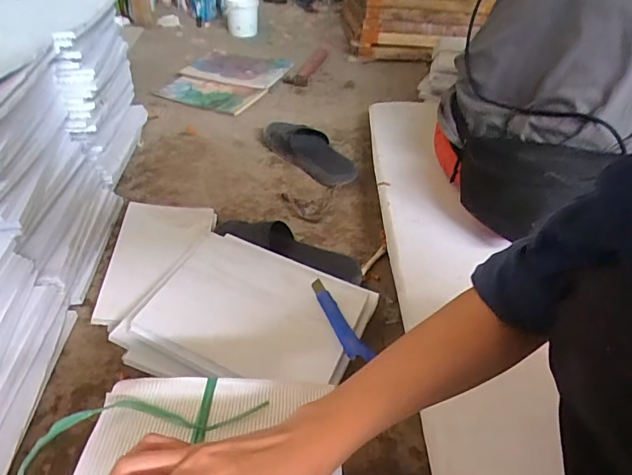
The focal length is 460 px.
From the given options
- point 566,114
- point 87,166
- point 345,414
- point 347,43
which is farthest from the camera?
point 347,43

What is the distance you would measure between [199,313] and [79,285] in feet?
0.818

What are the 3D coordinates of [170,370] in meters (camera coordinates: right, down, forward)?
(-0.190, 0.173, 0.602)

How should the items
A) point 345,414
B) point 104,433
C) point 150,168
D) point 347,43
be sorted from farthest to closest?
point 347,43 → point 150,168 → point 104,433 → point 345,414

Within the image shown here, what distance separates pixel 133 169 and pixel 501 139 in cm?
77.7

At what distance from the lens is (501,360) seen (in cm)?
35.0

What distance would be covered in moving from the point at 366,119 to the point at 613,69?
775 mm

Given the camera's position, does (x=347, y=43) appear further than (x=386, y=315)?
Yes

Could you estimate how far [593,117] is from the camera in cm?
63.0

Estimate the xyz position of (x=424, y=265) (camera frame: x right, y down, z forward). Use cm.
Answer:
(17.6, 4.6, 75.1)

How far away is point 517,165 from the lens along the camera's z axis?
69.7cm

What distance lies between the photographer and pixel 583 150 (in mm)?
640

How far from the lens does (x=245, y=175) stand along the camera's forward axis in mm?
1068

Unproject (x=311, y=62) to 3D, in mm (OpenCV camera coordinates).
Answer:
(-15, -595, 1571)

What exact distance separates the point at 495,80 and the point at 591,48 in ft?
0.580

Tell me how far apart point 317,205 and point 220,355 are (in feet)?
1.500

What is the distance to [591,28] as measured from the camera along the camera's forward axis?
0.596 m

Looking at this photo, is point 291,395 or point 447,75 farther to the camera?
point 447,75

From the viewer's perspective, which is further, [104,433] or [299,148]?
[299,148]

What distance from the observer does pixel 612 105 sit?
2.039ft

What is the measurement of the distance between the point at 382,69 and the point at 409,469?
142.3 cm

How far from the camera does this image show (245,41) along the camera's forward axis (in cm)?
172.4

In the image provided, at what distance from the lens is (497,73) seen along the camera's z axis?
0.760 m
